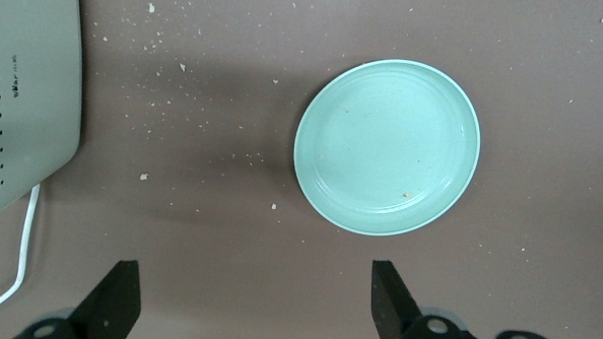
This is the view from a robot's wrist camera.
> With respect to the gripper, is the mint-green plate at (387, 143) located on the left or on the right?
Right, that's it.
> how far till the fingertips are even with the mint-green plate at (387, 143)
Estimated 273 mm.
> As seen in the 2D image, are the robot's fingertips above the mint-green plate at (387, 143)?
No.
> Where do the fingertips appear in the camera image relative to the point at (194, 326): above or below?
In the camera image, the fingertips are above the point at (194, 326).
